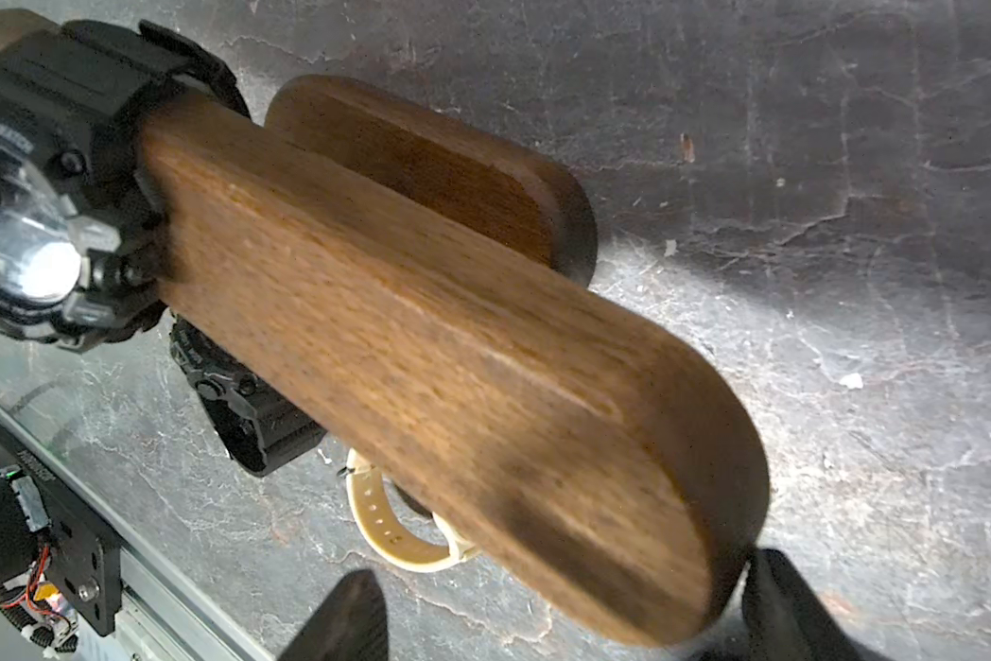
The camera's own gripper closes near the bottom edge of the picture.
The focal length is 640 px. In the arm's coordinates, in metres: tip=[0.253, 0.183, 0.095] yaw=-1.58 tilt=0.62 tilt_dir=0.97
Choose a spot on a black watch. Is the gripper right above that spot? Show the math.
Black watch: pixel (20, 202)
Going straight down, the gripper lands at: (573, 600)
Gap right in the image ≈ -0.126 m
Gap up in the image ≈ 0.055 m
Image right, in the arm's axes = (cos(yaw), sin(yaw)) = (cos(-1.58), sin(-1.58)) = (-0.009, -1.000)
Image up, in the arm's axes = (-sin(yaw), cos(yaw)) = (1.000, -0.009)
Move = gap right * image right + gap up * image up = -0.126 * (-0.009, -1.000) + 0.055 * (1.000, -0.009) = (0.056, 0.126) m
Goal = tip + move = (0.253, 0.183) + (0.056, 0.126) = (0.309, 0.309) m
Length of the move = sqrt(0.056^2 + 0.126^2) = 0.138 m
Lined up (within 0.02 m)? 0.138 >= 0.02, so no
